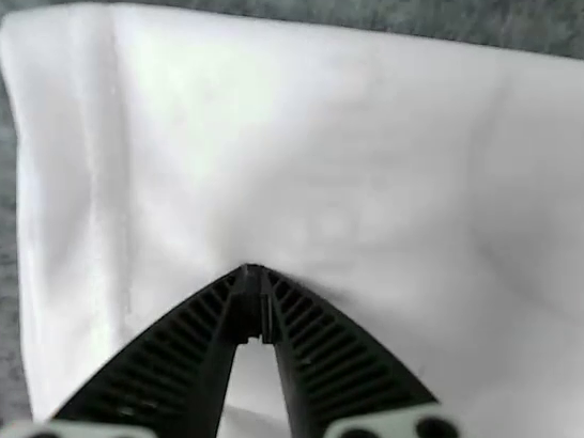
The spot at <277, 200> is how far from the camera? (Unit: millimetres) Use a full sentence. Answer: The camera sees the spot at <277, 200> at a depth of 115mm.
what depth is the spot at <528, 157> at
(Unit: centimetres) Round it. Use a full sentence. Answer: From where the picture was taken, the spot at <528, 157> is about 11cm away.
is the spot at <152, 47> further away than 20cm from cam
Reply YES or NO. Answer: NO
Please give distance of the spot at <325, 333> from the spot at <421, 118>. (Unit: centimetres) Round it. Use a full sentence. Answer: From the spot at <325, 333> to the spot at <421, 118> it is 5cm.
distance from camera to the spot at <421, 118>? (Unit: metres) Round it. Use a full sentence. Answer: The range from the camera to the spot at <421, 118> is 0.11m.
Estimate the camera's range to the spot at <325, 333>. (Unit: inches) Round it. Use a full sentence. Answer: From the lens, the spot at <325, 333> is about 4in away.
